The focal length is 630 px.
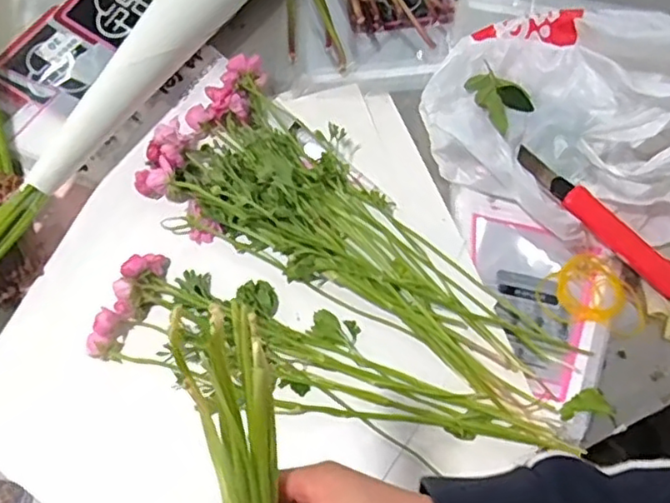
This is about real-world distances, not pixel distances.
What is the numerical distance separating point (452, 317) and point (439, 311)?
0.044ft

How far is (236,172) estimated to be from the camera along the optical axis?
0.646m

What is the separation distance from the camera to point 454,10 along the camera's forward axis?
74.8cm

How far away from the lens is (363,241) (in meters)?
0.621

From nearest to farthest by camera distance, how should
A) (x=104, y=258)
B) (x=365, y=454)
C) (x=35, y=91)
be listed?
1. (x=365, y=454)
2. (x=104, y=258)
3. (x=35, y=91)

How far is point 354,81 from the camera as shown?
715 mm

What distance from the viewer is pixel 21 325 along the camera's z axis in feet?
2.048

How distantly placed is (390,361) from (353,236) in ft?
0.413

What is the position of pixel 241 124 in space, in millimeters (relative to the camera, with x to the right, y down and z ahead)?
(-99, -135, 665)

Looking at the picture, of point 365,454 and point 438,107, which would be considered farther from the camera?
point 438,107

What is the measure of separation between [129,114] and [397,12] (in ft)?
1.100

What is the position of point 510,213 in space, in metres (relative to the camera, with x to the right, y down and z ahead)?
(0.183, -0.039, 0.653)

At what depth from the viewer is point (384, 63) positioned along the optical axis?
73.1 centimetres

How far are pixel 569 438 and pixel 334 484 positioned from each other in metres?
0.321

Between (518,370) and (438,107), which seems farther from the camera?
(438,107)

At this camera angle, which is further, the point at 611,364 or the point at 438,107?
the point at 438,107

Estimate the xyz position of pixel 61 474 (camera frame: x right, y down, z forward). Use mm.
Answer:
(-252, 205, 578)

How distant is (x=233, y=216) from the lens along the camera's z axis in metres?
0.624

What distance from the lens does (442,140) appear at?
65.3 centimetres

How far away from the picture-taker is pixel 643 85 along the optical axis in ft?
1.855

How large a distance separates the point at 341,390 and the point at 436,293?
0.425 ft

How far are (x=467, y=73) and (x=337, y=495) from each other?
49.3 centimetres

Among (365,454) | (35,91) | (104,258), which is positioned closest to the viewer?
(365,454)
